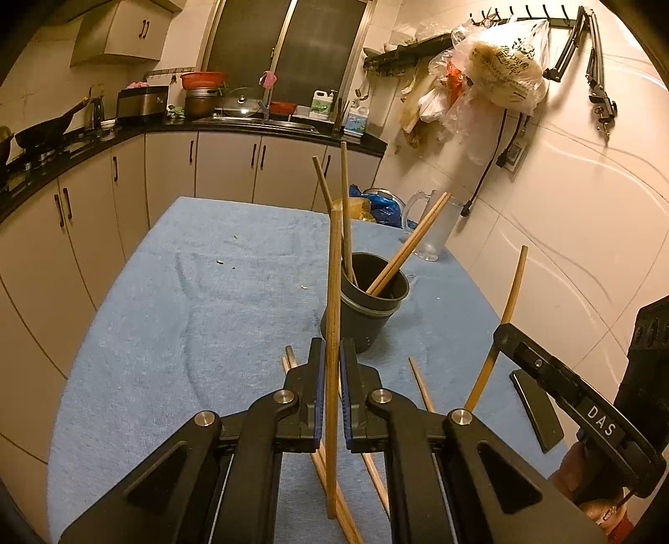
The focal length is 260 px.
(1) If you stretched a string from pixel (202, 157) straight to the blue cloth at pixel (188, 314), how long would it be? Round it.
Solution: 129cm.
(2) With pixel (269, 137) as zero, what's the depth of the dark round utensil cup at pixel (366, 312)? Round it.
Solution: -95cm.
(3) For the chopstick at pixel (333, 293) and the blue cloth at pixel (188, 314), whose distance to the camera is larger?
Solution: The blue cloth.
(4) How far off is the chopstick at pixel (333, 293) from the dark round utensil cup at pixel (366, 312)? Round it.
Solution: 15cm.
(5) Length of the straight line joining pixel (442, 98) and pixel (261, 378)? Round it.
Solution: 105cm.
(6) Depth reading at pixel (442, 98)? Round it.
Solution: 74cm.
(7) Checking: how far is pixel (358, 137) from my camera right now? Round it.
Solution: 162cm.
